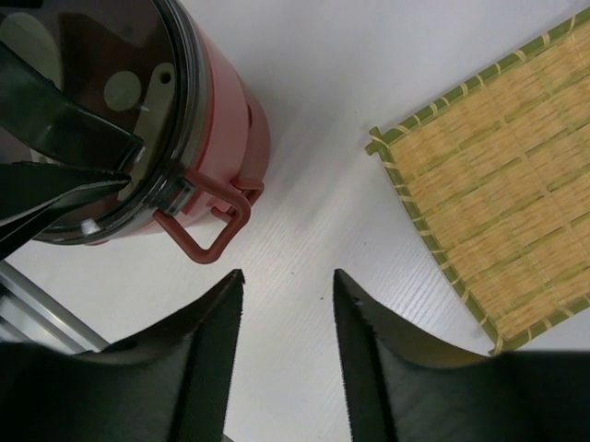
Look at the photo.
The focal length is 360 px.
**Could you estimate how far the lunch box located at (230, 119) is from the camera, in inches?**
7.8 inches

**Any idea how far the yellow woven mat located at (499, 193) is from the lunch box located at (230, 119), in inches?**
9.3 inches

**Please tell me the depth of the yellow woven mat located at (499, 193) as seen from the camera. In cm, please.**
30.5 centimeters

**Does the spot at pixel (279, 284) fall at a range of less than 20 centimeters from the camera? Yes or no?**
no

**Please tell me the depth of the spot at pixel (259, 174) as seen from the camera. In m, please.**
0.301 meters

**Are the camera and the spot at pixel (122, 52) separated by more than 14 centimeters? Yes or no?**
yes

